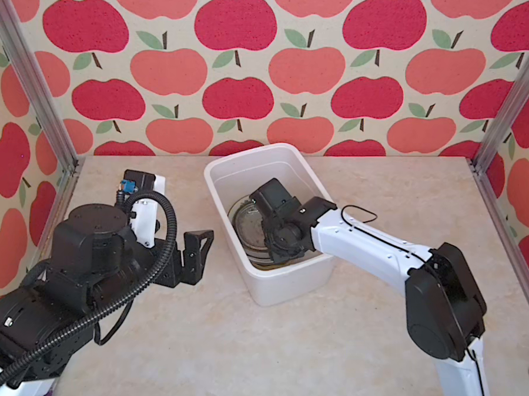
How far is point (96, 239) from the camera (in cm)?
42.0
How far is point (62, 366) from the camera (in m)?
0.423
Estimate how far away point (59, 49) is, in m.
1.006
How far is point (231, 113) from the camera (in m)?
1.157
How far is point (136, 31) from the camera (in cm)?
98.4
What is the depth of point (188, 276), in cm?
55.3
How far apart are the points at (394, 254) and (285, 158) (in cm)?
48.6
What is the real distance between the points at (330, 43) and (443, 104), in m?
0.363
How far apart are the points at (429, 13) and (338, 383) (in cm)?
81.8
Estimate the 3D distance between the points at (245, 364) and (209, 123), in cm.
63.3
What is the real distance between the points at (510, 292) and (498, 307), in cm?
5.2
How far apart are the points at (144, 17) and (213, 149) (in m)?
0.407
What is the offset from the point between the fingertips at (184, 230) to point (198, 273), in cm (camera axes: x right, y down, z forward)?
3.1, 4.9, -8.5
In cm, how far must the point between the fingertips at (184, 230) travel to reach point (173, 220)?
19.7
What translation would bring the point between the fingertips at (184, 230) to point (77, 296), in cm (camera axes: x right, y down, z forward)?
-7.4, 5.1, -20.8
